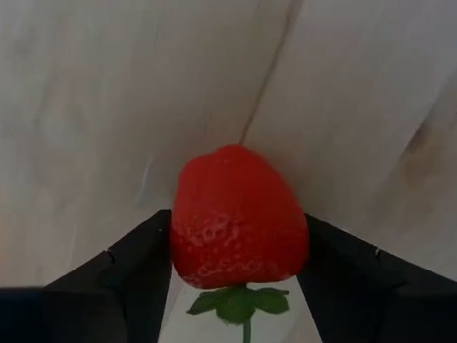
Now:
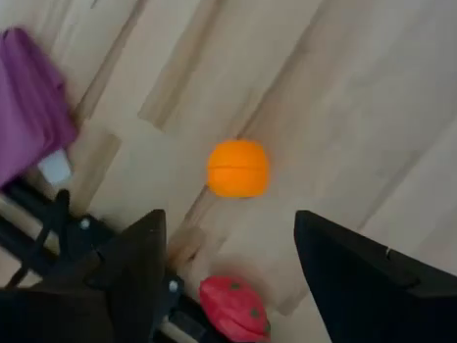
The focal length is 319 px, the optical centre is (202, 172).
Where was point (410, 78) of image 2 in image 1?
[126, 20]
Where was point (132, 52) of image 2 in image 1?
out of view
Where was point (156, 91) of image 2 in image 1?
out of view
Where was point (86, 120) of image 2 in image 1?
out of view
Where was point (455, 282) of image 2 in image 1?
on the gripper
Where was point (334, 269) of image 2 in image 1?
on the gripper
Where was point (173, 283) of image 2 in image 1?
out of view
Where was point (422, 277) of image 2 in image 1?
on the gripper
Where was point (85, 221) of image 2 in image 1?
out of view
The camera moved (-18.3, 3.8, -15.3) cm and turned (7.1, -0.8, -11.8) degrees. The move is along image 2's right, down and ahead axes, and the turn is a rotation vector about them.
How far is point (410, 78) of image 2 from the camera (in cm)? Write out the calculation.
Same point in image 1: (126, 20)
Lens distortion: small
Corrected for the turn = (126, 20) rotated by (-7.1, 0.8, 11.8) degrees = (161, 55)
Disparity in x = 161 − 410 = -249 px
Pixels from centre = 161 − 202 = -41 px
Depth = (focal length × move right − pixels from centre × move ahead) ÷ disparity = (319 × (-18.3) − (-41) × (-15.3)) ÷ (-249) = (-5837.7 − 627.3) ÷ (-249) = -6465 ÷ (-249) = 26.0 cm
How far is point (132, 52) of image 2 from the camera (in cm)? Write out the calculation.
Same point in image 1: out of view, so can't triangulate
Depth ≈ 30.2 cm
